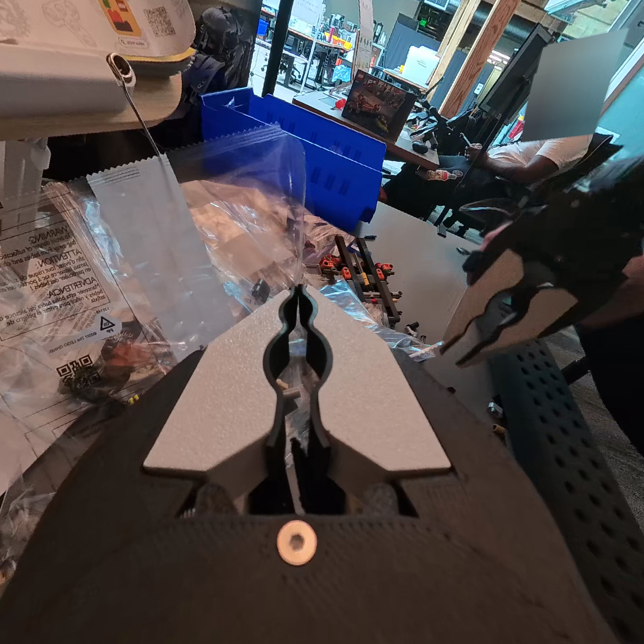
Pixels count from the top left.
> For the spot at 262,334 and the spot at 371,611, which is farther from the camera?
Of the two, the spot at 262,334 and the spot at 371,611, the farther is the spot at 262,334.
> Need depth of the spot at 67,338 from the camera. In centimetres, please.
The camera depth at the spot at 67,338 is 20.6cm.
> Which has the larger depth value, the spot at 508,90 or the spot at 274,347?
Of the spot at 508,90 and the spot at 274,347, the more distant from the viewpoint is the spot at 508,90.
